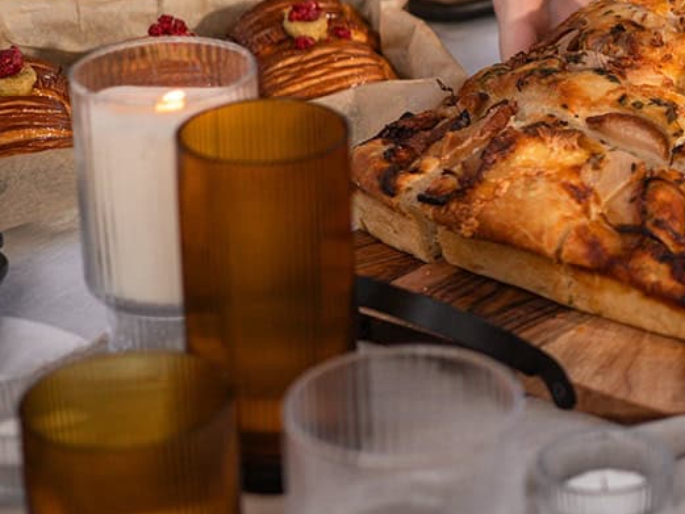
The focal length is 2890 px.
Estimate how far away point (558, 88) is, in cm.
132.0
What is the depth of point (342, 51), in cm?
143.6
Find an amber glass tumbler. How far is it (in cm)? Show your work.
Pixel: (264, 257)
Opposite edges: (264, 99), (267, 490)
Apparent size = √((267 - 264)² + (490 - 99)²) = 391 px
Actual size ≈ 14.7 cm
Distance = focal length · actual size / apparent size = 2890 · 14.7 / 391 = 108.7 cm
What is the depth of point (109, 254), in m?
1.147
